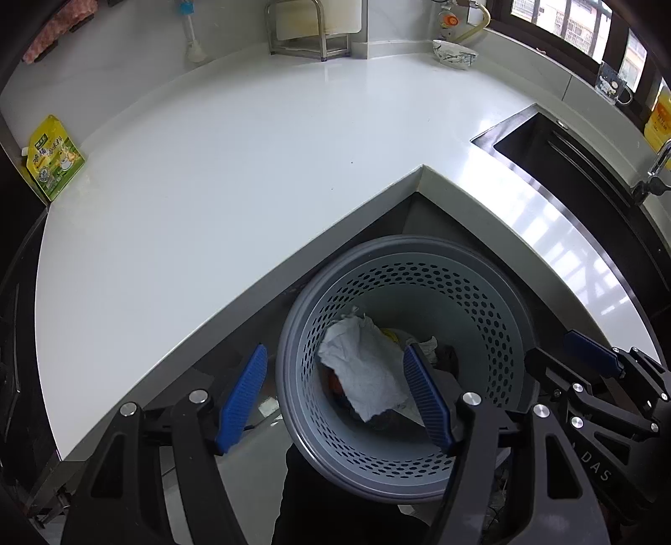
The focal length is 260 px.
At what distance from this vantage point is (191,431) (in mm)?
57

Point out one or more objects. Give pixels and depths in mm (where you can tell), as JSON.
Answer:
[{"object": "yellow-green pouch", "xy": [52, 157]}, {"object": "white worktop", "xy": [252, 167], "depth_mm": 221}, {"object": "white tissue", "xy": [362, 368]}, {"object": "basket", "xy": [509, 319], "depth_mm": 236}]

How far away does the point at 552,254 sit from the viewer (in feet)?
0.56

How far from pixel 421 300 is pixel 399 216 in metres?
0.13

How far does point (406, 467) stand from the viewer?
0.718 ft

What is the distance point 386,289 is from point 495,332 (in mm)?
154

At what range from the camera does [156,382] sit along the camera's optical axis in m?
0.15

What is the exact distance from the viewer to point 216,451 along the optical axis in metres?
0.06

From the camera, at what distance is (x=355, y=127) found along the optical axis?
24.8 cm

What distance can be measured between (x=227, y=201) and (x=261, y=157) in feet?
0.21

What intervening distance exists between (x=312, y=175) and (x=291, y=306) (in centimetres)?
12.5

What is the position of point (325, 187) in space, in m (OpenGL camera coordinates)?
(-0.008, 0.078, -0.203)

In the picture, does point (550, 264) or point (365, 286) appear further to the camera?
point (365, 286)

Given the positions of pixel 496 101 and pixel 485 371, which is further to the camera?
pixel 496 101

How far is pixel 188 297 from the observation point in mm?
162

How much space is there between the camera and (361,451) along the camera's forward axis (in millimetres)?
250

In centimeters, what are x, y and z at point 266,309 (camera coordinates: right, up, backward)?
(-6.6, -2.7, -23.7)

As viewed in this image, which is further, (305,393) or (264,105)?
(264,105)
